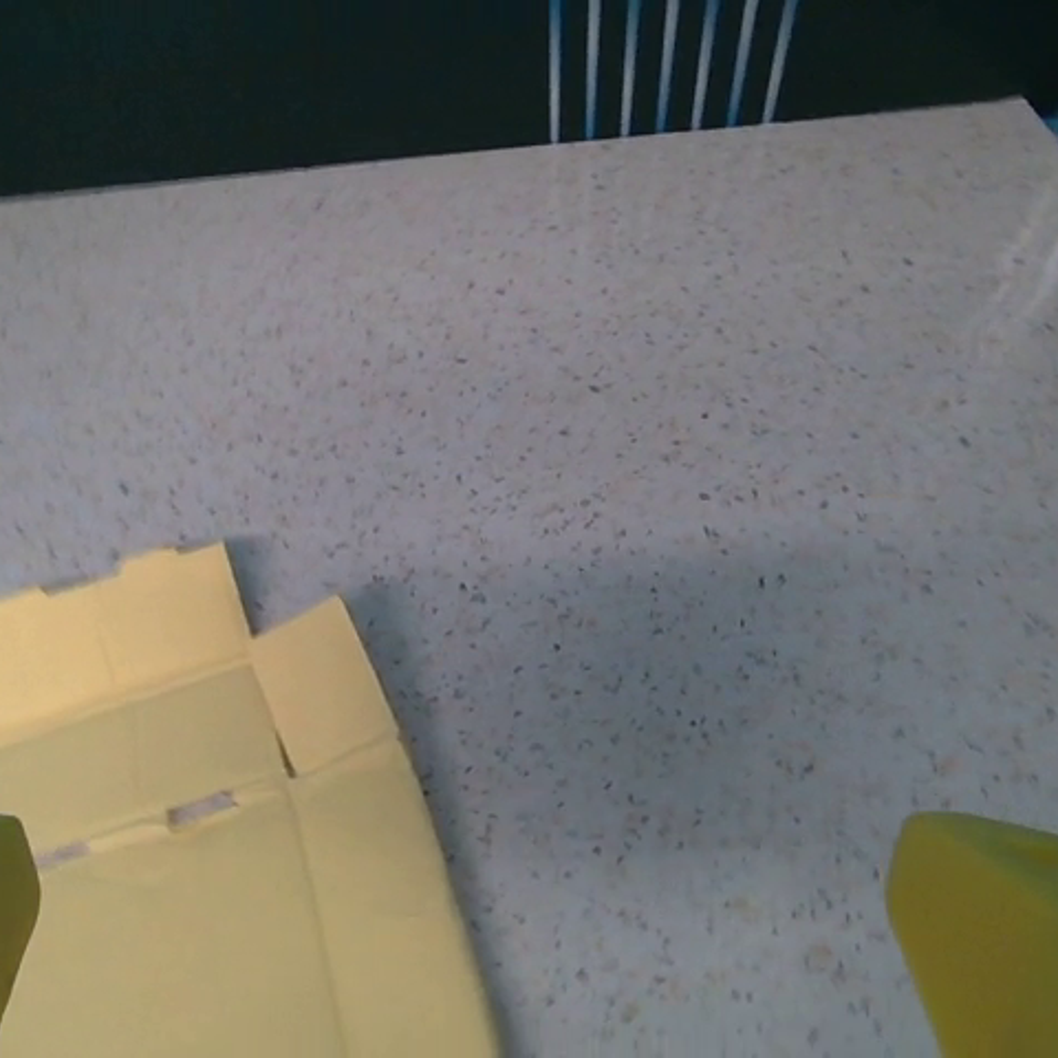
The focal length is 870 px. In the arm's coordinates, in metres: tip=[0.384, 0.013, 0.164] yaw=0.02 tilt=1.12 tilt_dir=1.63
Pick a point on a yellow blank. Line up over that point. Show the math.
Yellow blank: pixel (181, 862)
Going straight down, the gripper lands at: (508, 1053)
Error right in the picture ≈ -0.093 m
Error up in the picture ≈ 0.049 m
Picture right, in the arm's axes = (cos(yaw), sin(yaw)) = (cos(0.02), sin(0.02)) = (1.000, 0.020)
Picture up, in the arm's axes = (-sin(yaw), cos(yaw)) = (-0.020, 1.000)
Move = error right * picture right + error up * picture up = -0.093 * (1.000, 0.020) + 0.049 * (-0.020, 1.000) = (-0.094, 0.047) m
Target = tip + move = (0.384, 0.013) + (-0.094, 0.047) = (0.290, 0.060) m
Length of the move = sqrt((-0.094)^2 + 0.047^2) = 0.105 m
Lined up before the move (within 0.02 m)? 0.105 >= 0.02, so no
